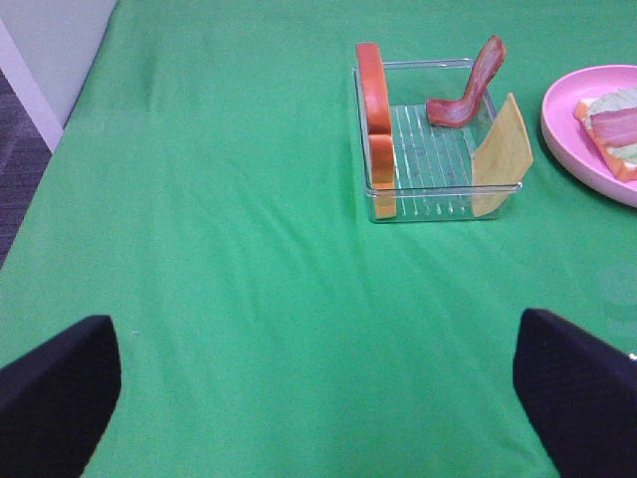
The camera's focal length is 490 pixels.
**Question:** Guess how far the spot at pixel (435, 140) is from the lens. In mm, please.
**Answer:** 526 mm

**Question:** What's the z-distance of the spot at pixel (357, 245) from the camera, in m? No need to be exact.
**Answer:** 0.44 m

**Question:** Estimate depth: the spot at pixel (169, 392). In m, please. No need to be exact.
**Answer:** 0.36 m

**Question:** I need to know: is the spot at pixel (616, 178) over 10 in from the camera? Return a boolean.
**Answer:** true

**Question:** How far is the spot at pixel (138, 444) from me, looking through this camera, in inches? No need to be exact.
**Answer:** 13 in

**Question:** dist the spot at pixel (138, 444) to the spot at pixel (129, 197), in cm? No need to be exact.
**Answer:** 24 cm

